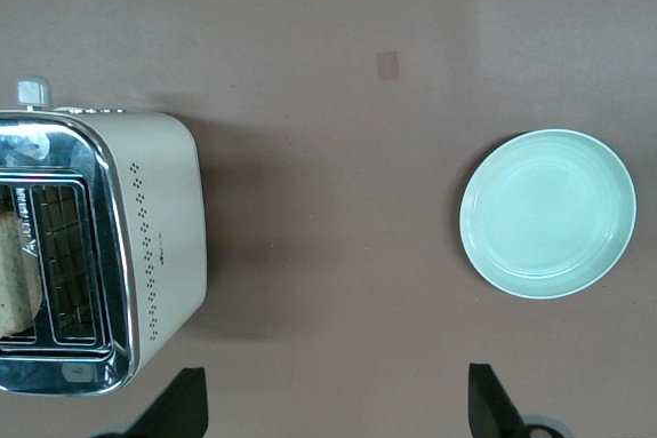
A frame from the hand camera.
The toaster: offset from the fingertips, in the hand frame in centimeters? 20.5 left, 0.7 up and 19.5 forward
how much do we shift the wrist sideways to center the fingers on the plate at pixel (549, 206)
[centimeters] 21.9 right
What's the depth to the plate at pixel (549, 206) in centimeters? 51.2
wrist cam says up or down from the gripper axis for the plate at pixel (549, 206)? up
